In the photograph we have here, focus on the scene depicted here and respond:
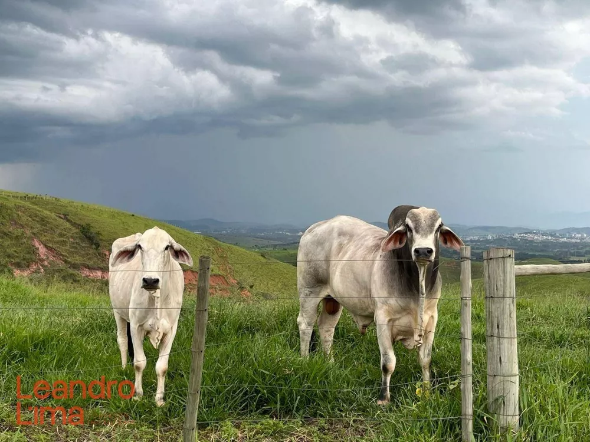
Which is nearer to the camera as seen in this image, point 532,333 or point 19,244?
point 532,333

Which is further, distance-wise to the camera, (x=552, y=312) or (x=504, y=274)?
(x=552, y=312)

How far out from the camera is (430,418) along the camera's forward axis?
5164 millimetres

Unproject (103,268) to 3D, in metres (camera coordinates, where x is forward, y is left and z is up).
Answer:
(46.25, 16.69, -4.14)

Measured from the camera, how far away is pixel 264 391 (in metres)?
5.92

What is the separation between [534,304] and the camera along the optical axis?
10.8 metres

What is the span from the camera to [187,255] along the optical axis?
6211mm

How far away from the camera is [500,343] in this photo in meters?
5.05

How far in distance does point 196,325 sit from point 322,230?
13.6ft

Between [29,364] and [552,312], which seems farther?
[552,312]

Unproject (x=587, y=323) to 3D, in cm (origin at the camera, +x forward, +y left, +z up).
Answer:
(948, -522, -184)

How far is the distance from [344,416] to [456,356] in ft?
6.58

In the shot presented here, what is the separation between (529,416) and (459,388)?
28.3 inches

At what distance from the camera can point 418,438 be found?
4930mm

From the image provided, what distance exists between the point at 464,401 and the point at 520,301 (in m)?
7.17

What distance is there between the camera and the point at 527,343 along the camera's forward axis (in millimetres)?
8016

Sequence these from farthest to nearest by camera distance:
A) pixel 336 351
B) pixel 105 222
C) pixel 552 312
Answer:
pixel 105 222 → pixel 552 312 → pixel 336 351

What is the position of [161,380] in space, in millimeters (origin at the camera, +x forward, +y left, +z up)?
(6004, 1512, -1806)

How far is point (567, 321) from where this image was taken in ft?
31.9

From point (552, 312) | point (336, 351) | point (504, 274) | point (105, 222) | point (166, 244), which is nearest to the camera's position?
point (504, 274)

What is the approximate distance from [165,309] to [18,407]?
1.84 metres

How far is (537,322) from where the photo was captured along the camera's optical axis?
32.0 ft

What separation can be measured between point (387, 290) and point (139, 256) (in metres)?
3.15
